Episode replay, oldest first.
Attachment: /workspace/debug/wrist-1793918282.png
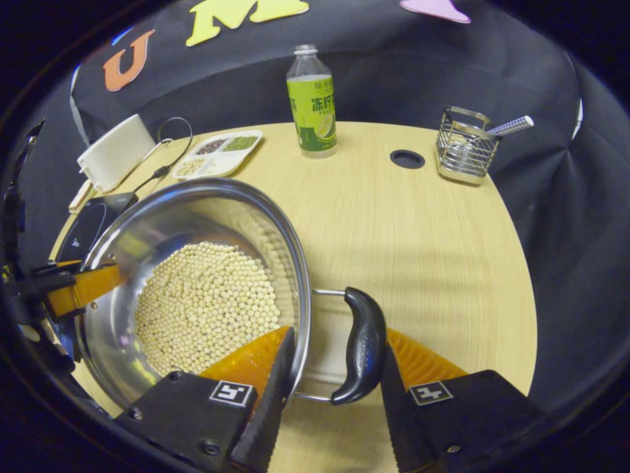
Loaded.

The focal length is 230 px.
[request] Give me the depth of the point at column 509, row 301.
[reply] 156 mm
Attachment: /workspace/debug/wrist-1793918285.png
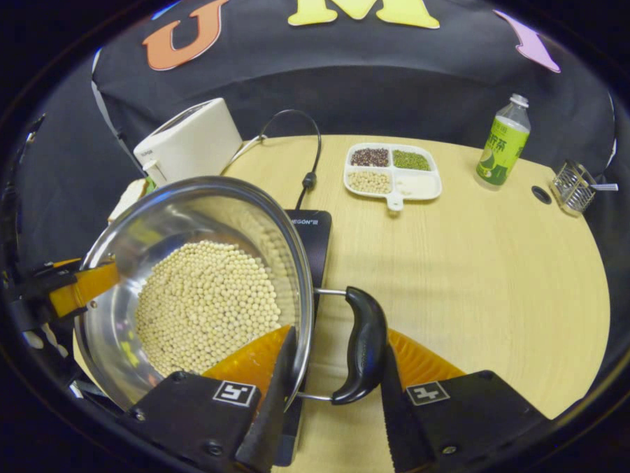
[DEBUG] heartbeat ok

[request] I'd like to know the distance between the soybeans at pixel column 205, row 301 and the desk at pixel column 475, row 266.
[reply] 321 mm
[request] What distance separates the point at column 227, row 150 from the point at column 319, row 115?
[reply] 265 mm
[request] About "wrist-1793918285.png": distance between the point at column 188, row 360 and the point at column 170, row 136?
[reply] 354 mm
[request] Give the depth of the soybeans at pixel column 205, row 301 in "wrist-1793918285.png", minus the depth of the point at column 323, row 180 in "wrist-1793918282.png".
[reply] -111 mm
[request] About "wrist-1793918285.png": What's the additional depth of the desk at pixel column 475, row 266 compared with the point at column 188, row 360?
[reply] 85 mm
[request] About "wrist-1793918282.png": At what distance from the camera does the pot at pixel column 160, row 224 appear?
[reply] 212 mm
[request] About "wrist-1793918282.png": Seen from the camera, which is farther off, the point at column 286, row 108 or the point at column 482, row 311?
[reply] the point at column 286, row 108
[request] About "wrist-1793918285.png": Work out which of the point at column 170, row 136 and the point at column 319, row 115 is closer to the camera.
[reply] the point at column 170, row 136
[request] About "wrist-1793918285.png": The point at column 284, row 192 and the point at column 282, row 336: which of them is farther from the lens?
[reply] the point at column 284, row 192
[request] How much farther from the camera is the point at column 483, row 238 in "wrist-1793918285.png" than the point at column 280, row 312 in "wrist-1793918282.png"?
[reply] 79 mm
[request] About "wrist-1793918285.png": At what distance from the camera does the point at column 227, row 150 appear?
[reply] 434 mm
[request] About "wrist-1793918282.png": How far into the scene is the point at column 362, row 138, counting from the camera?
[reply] 371 mm
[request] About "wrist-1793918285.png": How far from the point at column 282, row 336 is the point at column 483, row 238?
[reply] 302 mm
